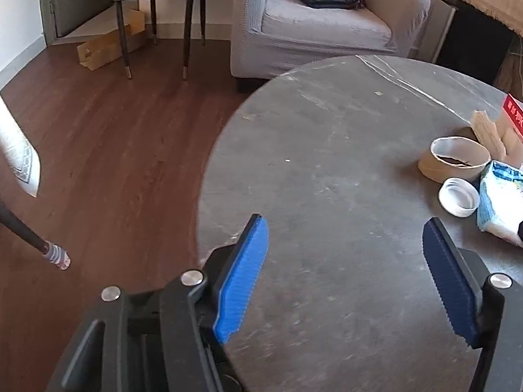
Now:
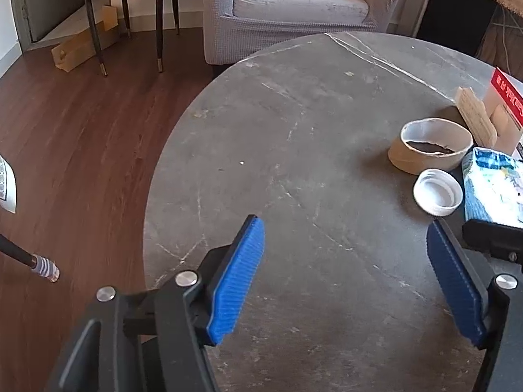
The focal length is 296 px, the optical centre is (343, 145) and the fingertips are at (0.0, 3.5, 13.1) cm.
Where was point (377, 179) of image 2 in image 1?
[403, 182]
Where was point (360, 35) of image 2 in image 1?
[387, 59]
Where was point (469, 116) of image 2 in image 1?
[482, 135]
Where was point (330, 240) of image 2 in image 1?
[362, 228]
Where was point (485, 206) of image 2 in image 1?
[496, 211]
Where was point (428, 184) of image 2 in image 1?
[451, 190]
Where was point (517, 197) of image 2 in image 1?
out of view
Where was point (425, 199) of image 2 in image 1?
[448, 201]
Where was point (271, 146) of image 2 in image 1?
[312, 148]
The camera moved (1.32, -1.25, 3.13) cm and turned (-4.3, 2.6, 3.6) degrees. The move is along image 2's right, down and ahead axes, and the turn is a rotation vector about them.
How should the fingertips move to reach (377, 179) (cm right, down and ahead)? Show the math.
Same point in image 1: (403, 182)
Lens distortion: small
With the camera's turn undone = (403, 182) rotated by (4.3, -2.6, -3.6) degrees = (390, 156)
Parallax in y = 156 - 179 = -23 px
Pixels from centre = 156 - 145 = 11 px
Depth = (focal length * move down - pixels from centre * move ahead) / parallax = (296 * (-1.25) - 11 * 3.13) / (-23) = (-370 - 34.43) / (-23) = -404.43 / (-23) = 17.6 cm
Right of the camera = (x - centre x) * depth / focal length = (377 - 343) * 17.6 / 296 = 2.0 cm
Down from the camera = (y - centre y) * depth / focal length = (179 - 145) * 17.6 / 296 = 2.0 cm
From the fingertips = (right, down, depth) - fingertips = (2.0, 2.0, 17.6) - (0.0, 3.5, 13.1) = (2.0, -1.5, 4.5) cm
Between the fingers? no
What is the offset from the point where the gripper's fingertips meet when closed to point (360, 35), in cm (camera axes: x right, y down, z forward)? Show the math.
Same point in image 1: (387, 59)
Lens distortion: small
With the camera's turn undone = (387, 59) rotated by (4.3, -2.6, -3.6) degrees = (368, 33)
Parallax in x = 368 - 360 = 8 px, too small to triangulate
Depth by eye: about 34.1 cm
Right of the camera: about 2.0 cm
Down from the camera: about -13.3 cm
From the fingertips = (right, down, depth) - fingertips = (2.0, -13.3, 34.1) - (0.0, 3.5, 13.1) = (2.0, -16.8, 21.0) cm
Between the fingers? no
